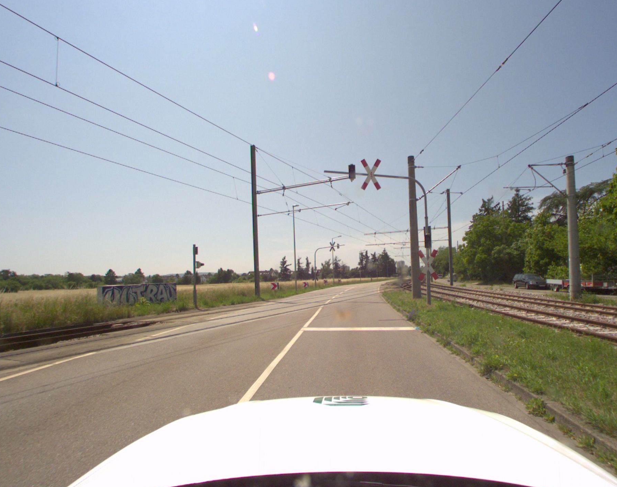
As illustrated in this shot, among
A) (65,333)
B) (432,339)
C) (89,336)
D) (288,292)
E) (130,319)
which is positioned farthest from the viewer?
(288,292)

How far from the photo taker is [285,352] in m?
6.49

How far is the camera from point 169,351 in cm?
665

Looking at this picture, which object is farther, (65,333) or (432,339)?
(65,333)

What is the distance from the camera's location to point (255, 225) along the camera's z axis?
23.8 m

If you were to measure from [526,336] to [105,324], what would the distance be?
13388 millimetres

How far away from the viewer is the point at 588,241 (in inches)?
838

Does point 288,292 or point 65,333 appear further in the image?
point 288,292

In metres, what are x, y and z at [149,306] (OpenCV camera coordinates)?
(-7.30, 2.93, 15.82)

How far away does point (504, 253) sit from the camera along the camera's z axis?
41.5 m

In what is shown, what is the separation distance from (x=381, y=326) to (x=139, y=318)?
33.1 ft

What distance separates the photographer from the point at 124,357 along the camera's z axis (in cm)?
646

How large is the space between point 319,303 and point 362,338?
1030cm

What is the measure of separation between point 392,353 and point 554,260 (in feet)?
112

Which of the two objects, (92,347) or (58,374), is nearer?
(58,374)

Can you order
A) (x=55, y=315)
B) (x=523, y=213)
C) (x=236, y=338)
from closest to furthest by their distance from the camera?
1. (x=236, y=338)
2. (x=55, y=315)
3. (x=523, y=213)

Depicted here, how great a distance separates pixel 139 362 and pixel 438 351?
558 centimetres

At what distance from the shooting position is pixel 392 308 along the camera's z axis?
14.3 meters

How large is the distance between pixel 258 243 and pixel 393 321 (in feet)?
49.5

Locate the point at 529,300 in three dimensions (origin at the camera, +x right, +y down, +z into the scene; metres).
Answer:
(10.82, 2.77, 15.22)

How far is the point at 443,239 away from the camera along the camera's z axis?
1652 inches

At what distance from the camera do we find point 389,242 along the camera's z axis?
4428cm

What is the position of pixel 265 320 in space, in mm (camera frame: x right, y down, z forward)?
(-1429, 2591, 11282)
